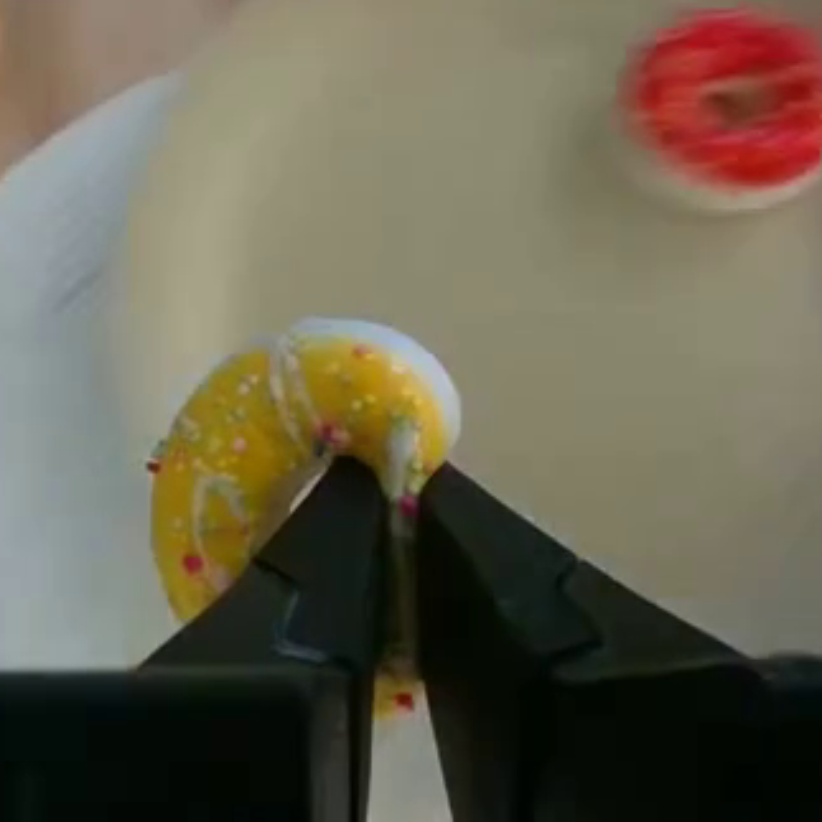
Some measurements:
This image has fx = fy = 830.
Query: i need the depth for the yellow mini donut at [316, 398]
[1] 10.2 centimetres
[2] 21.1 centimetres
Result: 1
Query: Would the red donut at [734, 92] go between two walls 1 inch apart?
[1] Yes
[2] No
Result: 2
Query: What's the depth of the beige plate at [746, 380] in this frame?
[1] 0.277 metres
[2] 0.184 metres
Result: 2
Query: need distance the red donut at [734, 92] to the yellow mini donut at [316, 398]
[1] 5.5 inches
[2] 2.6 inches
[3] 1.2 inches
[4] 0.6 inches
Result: 1
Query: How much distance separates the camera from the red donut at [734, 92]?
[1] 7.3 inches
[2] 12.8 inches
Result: 1
